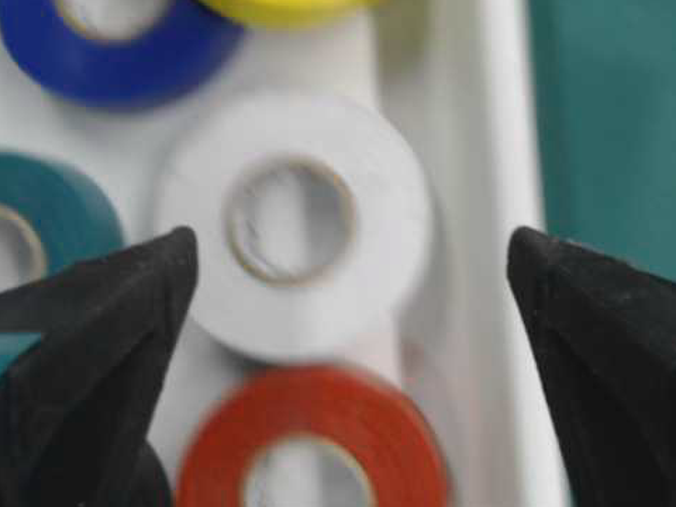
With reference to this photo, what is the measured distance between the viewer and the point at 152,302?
13.8 centimetres

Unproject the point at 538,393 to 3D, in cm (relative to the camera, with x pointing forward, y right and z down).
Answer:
(21.5, 4.8, 3.3)

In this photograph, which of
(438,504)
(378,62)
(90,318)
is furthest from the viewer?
(378,62)

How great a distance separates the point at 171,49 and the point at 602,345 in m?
0.171

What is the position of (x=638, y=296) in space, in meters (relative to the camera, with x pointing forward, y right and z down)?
(0.120, 0.040, 0.006)

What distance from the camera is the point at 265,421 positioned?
9.59 inches

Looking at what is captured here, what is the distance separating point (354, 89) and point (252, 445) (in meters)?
0.105

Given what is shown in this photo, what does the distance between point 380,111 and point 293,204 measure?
0.038 meters

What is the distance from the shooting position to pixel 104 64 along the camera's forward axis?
10.00 inches

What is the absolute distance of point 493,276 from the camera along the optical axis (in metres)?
0.232

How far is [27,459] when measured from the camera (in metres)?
0.095

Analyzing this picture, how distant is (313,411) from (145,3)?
0.431ft

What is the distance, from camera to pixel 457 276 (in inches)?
9.98

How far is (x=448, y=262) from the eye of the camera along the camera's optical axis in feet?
0.835

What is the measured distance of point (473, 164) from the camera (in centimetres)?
23.9

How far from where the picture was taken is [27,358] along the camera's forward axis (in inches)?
3.80

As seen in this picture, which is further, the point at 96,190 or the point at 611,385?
the point at 96,190

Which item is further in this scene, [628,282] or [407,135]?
[407,135]

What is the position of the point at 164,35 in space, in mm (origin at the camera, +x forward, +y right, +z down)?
(252, -49, -62)

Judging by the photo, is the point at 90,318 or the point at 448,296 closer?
the point at 90,318

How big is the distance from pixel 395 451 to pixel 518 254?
0.328ft

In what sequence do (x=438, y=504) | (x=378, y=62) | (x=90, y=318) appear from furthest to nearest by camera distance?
(x=378, y=62) → (x=438, y=504) → (x=90, y=318)

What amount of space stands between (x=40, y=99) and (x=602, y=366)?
20.9 cm
